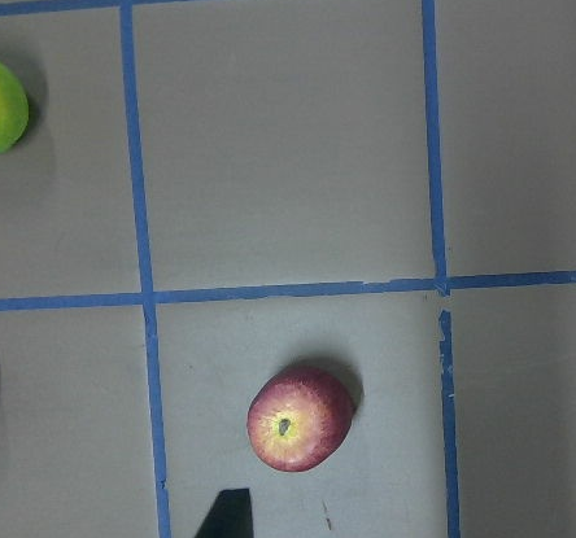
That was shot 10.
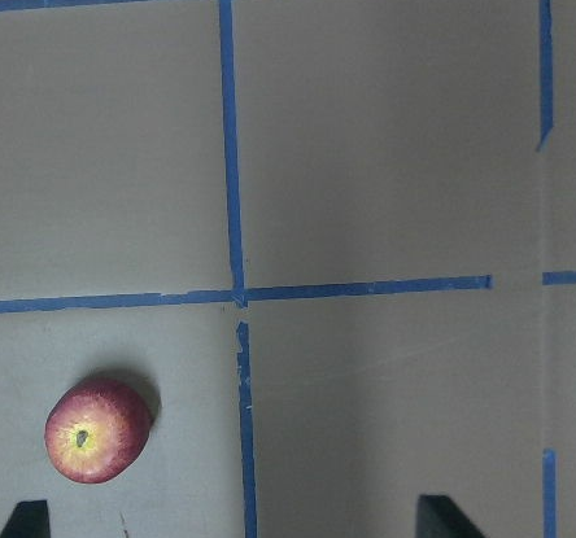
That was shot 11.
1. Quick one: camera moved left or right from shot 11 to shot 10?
left
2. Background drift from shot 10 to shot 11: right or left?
left
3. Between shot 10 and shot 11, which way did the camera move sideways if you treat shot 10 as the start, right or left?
right
